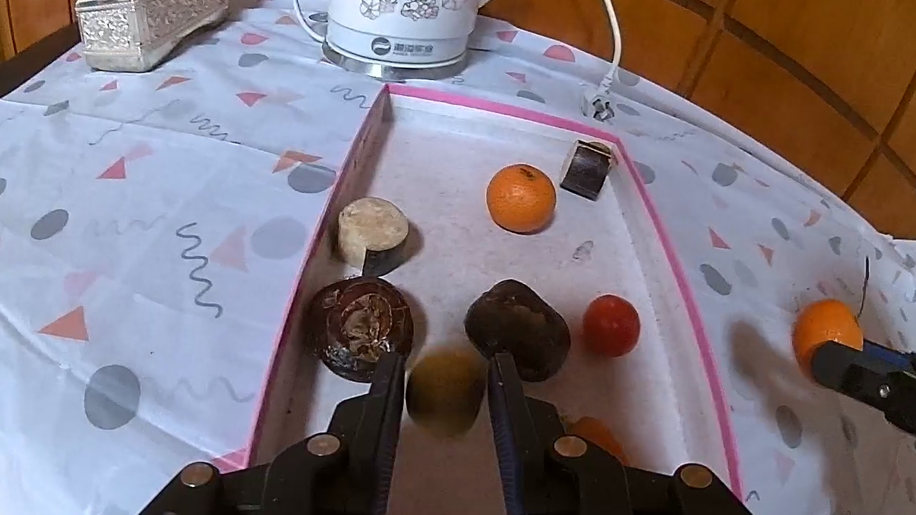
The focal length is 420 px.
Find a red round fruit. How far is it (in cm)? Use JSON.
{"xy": [612, 324], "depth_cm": 18.4}
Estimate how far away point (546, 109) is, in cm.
35.3
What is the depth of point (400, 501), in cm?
13.4
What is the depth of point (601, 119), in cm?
40.7
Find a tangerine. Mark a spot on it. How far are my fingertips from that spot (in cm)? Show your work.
Where the fingertips would meet: at (442, 362), depth ≈ 13.1 cm
Tangerine: at (521, 198), depth ≈ 22.4 cm
Forward = object depth − fingertip depth = 22.4 − 13.1 = 9.3 cm
Right of the fingertips ≈ 4.2 cm
Down from the fingertips ≈ -6.4 cm
Distance = √(forward² + right² + down²) = √(9.3² + 4.2² + (-6.4)²) = 12.0 cm
